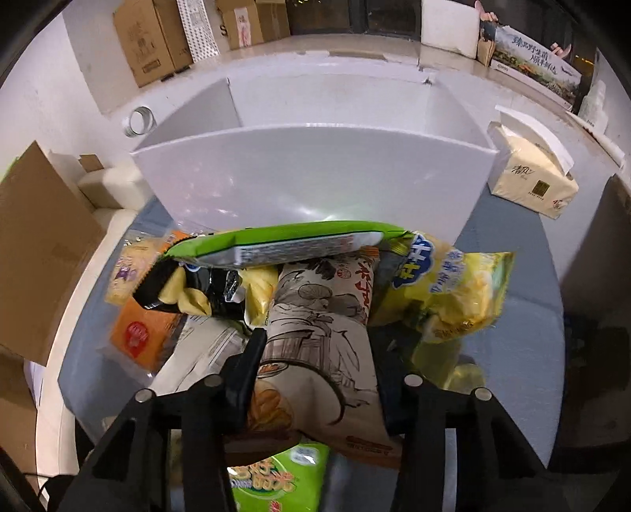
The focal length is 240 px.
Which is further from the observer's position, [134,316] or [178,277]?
[134,316]

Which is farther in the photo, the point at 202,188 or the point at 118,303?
the point at 118,303

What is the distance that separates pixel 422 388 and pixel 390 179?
4.81 inches

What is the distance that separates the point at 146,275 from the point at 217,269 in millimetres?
48

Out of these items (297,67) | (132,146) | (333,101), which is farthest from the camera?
(132,146)

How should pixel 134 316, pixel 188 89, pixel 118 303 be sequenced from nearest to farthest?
pixel 134 316
pixel 118 303
pixel 188 89

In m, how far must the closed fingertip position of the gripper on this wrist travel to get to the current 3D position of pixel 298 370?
0.050

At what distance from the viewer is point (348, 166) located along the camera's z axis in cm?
13.8

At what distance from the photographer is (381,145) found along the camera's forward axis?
0.392 feet

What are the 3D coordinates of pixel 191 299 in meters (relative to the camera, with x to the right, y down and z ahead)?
(-0.072, 0.016, 0.134)

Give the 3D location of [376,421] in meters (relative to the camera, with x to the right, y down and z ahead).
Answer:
(0.021, 0.047, 0.064)

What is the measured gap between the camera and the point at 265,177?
158mm

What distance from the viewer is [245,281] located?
0.507 feet

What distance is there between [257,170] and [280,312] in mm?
102

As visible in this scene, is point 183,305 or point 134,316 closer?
point 183,305

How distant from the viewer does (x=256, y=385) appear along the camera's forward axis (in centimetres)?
7.7

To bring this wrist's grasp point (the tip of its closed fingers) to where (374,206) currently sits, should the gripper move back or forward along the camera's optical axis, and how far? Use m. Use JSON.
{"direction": "forward", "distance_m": 0.035}

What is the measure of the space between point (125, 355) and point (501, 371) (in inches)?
12.03

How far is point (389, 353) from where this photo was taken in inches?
3.47

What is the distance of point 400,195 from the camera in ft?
0.491

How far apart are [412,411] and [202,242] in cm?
11.3

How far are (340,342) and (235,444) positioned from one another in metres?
0.055

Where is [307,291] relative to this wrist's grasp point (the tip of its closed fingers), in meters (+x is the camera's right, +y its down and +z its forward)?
(-0.003, -0.028, -0.013)

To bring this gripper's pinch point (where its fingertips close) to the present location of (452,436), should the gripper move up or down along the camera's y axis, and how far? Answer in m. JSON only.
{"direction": "down", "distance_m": 0.084}

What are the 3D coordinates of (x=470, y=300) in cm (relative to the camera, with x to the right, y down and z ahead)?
(9.3, 1.6, 12.0)

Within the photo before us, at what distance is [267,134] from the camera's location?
0.126 m

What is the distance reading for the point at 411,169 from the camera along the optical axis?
0.423 feet
